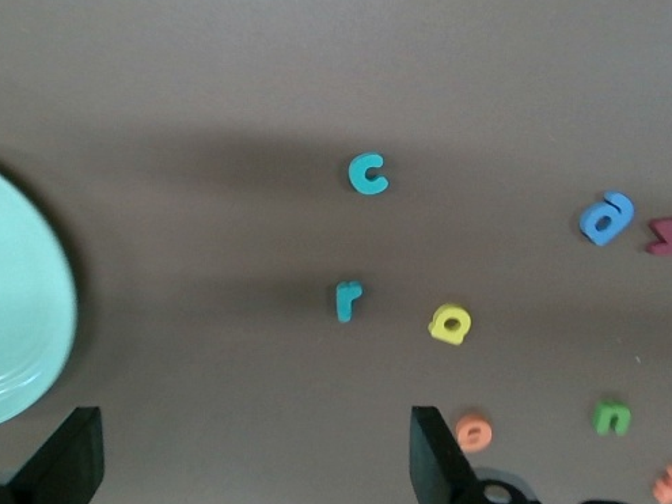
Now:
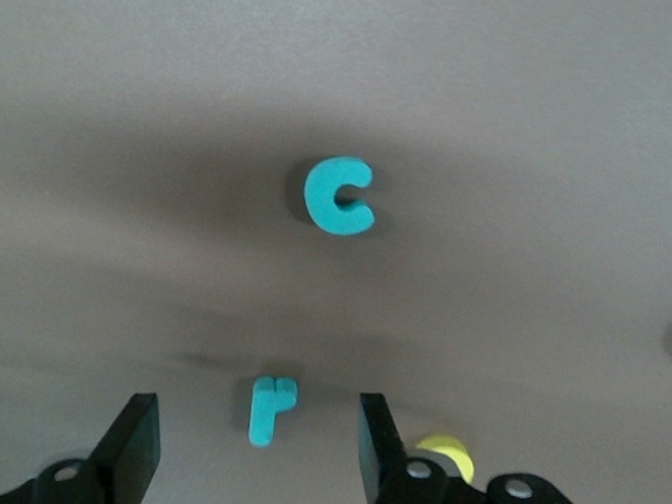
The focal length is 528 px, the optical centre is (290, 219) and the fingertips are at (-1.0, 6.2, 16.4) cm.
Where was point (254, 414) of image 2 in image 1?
[339, 303]
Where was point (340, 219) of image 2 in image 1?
[369, 186]
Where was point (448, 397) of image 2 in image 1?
[448, 282]
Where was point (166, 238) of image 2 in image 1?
[272, 207]
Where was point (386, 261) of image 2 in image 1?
[398, 207]
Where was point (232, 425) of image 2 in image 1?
[327, 312]
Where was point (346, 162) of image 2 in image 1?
[369, 155]
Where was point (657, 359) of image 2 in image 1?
[567, 240]
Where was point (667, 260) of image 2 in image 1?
[561, 181]
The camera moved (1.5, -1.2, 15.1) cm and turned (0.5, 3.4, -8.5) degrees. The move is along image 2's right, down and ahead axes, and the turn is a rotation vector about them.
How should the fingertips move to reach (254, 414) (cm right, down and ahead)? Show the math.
In image 1: (339, 303)
Lens distortion: small
With the camera's turn undone = (339, 303) rotated by (-0.5, -3.4, 8.5) degrees = (294, 311)
Disparity in y = 311 - 414 = -103 px
Pixels from centre = 311 - 219 = 92 px
Depth = (focal length · move down - pixels from centre · move ahead) / disparity = (528 · (-1.2) - 92 · 15.1) / (-103) = (-633.6 - 1389.2) / (-103) = -2022.8 / (-103) = 19.6 cm
Right of the camera = (x - centre x) · depth / focal length = (254 - 290) · 19.6 / 528 = -1.3 cm
Down from the camera = (y - centre y) · depth / focal length = (414 - 219) · 19.6 / 528 = 7.2 cm
From the fingertips = (right, down, depth) - fingertips = (-1.3, 7.2, 19.6) - (-1.0, 6.2, 16.4) = (-0.3, 1.0, 3.2) cm
Between the fingers? no
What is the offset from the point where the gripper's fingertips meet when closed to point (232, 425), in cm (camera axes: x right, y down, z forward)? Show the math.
In image 1: (327, 312)
Lens distortion: small
With the camera's turn undone = (327, 312) rotated by (-0.5, -3.4, 8.5) degrees = (281, 319)
Disparity in y = 319 - 425 = -106 px
Pixels from centre = 319 - 219 = 100 px
Depth = (focal length · move down - pixels from centre · move ahead) / disparity = (528 · (-1.2) - 100 · 15.1) / (-106) = (-633.6 - 1510) / (-106) = -2143.6 / (-106) = 20.2 cm
Right of the camera = (x - centre x) · depth / focal length = (232 - 290) · 20.2 / 528 = -2.2 cm
Down from the camera = (y - centre y) · depth / focal length = (425 - 219) · 20.2 / 528 = 7.9 cm
From the fingertips = (right, down, depth) - fingertips = (-2.2, 7.9, 20.2) - (-1.0, 6.2, 16.4) = (-1.2, 1.7, 3.8) cm
Between the fingers? no
